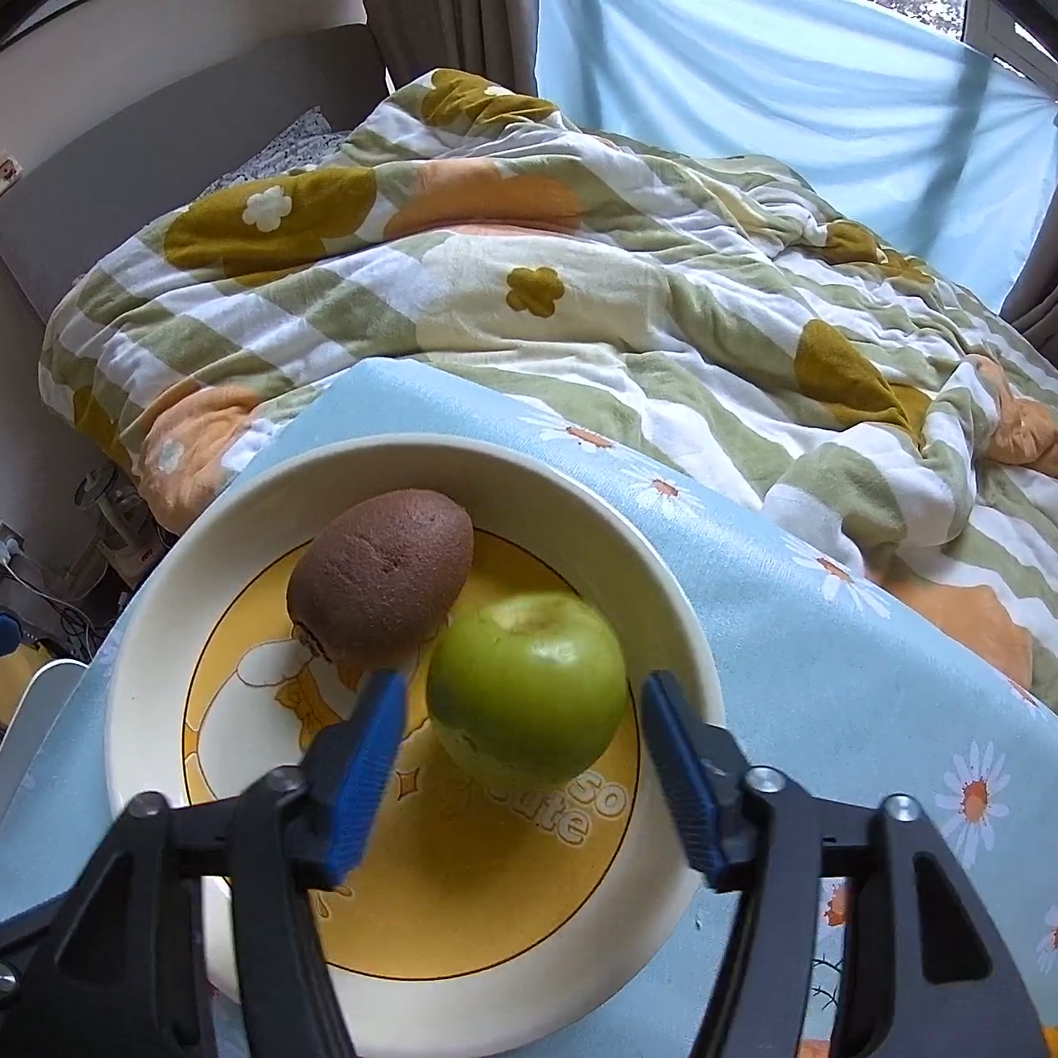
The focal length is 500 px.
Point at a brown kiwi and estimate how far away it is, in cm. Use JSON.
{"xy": [381, 585], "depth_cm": 13.6}
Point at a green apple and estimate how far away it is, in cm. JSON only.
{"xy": [529, 684], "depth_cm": 11.1}
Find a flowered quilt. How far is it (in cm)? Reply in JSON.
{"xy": [519, 308], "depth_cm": 50.0}
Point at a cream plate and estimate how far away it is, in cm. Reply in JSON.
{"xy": [152, 651], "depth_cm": 14.3}
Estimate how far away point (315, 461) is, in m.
0.165
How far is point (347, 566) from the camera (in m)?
0.137
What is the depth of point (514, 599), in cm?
13.0
